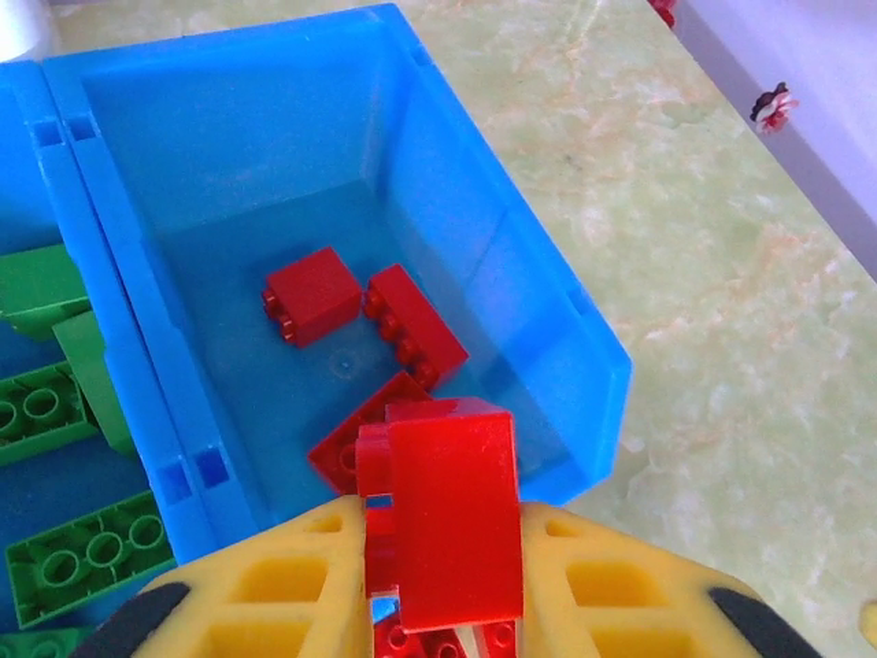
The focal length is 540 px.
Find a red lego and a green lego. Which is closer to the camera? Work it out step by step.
Red lego: pixel (311, 295), depth ≈ 27.0 cm
Green lego: pixel (114, 547), depth ≈ 22.0 cm
Compare the depths: 22.0 < 27.0
Closer: green lego
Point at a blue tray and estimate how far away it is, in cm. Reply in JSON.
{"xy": [239, 151], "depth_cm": 27.5}
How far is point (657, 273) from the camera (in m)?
0.37
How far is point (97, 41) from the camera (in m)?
0.35
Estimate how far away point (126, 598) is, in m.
0.23
